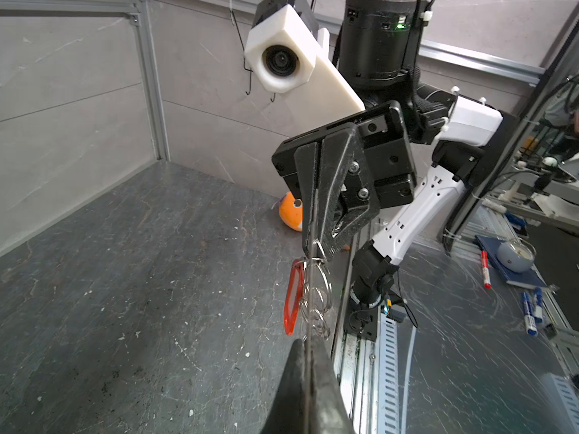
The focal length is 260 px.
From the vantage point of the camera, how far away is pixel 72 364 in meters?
0.455

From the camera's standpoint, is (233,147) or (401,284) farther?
(233,147)

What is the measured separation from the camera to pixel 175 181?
2.794ft

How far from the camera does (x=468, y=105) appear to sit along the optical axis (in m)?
0.325

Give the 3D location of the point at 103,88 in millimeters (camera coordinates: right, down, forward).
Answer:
(-492, -321, 709)

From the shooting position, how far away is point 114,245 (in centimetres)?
63.8

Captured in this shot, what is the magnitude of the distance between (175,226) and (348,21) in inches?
25.24

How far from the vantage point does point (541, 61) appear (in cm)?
50.4

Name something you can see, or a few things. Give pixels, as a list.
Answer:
- silver rings (316, 304)

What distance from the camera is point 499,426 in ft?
1.458

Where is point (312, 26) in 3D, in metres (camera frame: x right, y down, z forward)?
(0.013, -0.102, 0.142)

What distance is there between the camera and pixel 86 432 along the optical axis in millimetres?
396

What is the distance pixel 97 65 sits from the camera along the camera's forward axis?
67.8 centimetres

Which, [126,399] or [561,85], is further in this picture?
[561,85]

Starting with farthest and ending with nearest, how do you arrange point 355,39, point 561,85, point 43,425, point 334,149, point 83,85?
1. point 83,85
2. point 561,85
3. point 43,425
4. point 355,39
5. point 334,149

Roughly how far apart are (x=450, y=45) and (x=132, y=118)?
89.2 cm

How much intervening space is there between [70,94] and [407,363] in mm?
947

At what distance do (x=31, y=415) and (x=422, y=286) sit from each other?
2.511 ft
